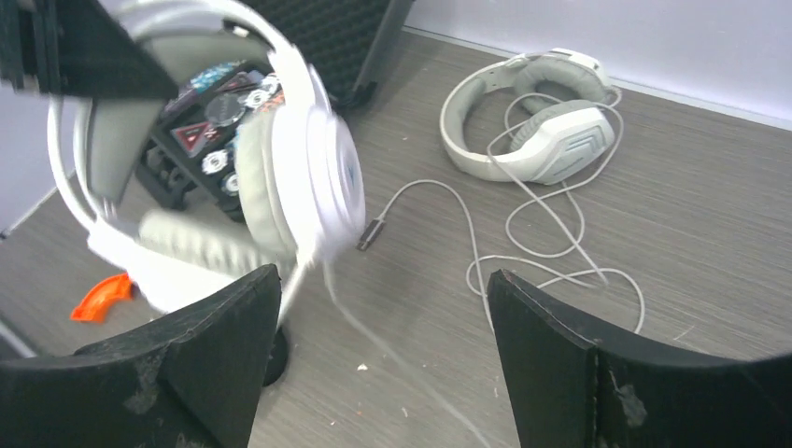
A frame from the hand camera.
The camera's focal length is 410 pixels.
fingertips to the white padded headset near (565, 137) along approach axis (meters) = 0.280
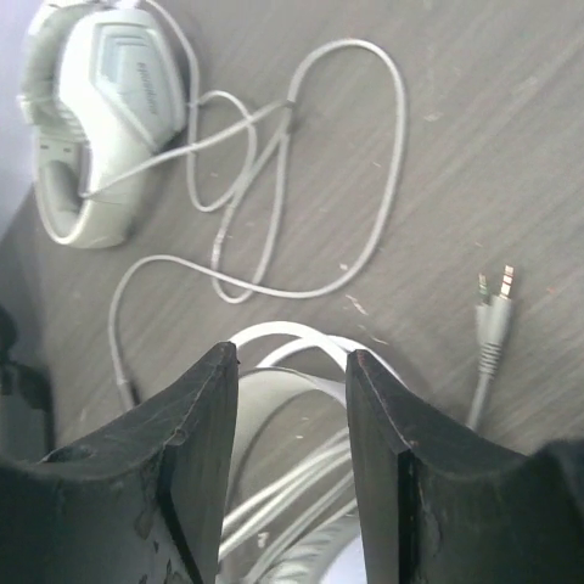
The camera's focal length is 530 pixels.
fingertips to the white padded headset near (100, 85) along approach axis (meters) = 0.281
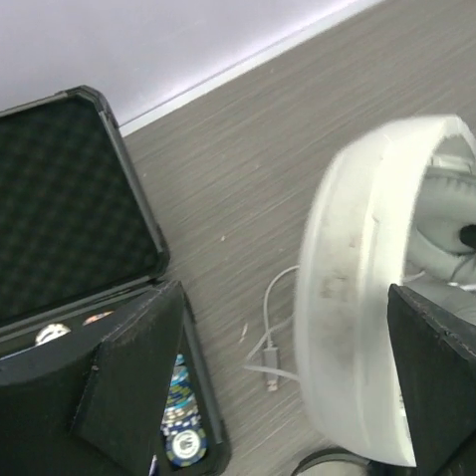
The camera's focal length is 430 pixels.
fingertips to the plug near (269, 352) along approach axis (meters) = 0.139
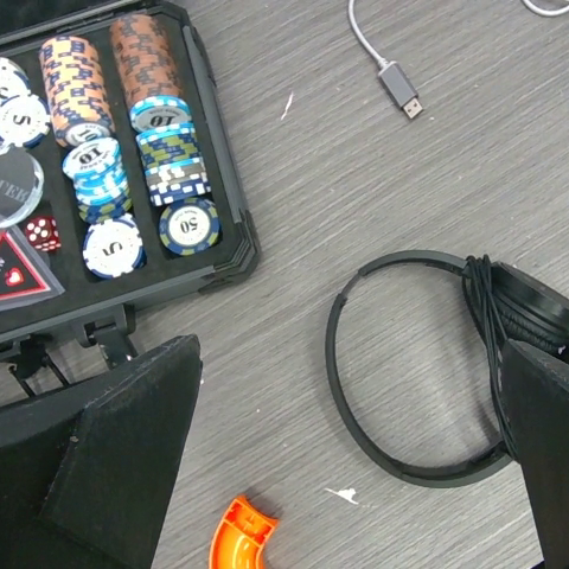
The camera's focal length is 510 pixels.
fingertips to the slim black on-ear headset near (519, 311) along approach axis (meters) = 0.102
